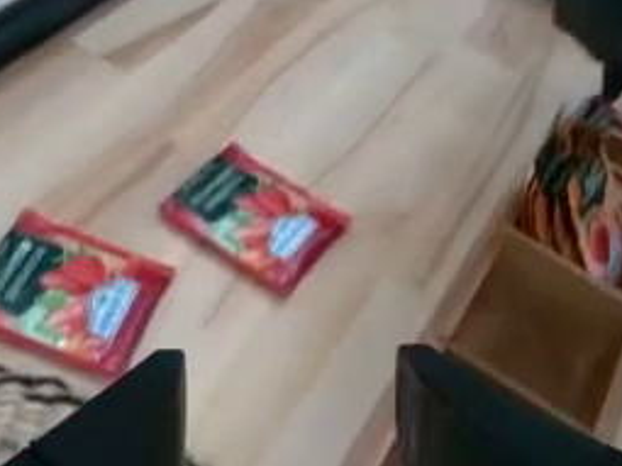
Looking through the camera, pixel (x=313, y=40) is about 19.7 in away.
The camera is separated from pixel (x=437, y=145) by 18.3 in.
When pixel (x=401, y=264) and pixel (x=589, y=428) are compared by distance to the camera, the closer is pixel (x=589, y=428).
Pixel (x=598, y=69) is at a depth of 22.2 in.
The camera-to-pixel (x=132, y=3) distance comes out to 18.7 in.
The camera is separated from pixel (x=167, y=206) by 14.8 in.
